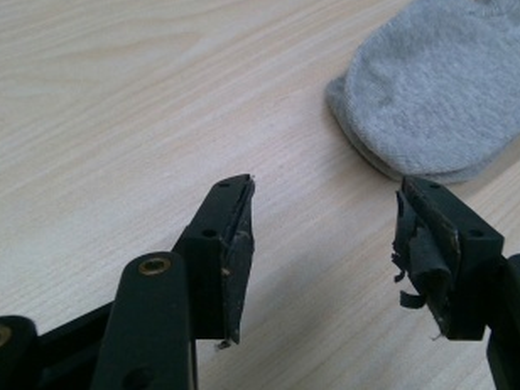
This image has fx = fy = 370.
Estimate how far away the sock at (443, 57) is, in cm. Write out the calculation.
Real span ≈ 7.6 cm
Opposite edges: (404, 9), (510, 140)
Span in pixels = √((510 − 404)² + (140 − 9)²) = 169 px
Depth = focal length × real span ÷ span in pixels = 370 × 7.6 ÷ 169 = 16.6 cm
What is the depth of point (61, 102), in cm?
15.7
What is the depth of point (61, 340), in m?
0.06
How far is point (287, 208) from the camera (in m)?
0.14
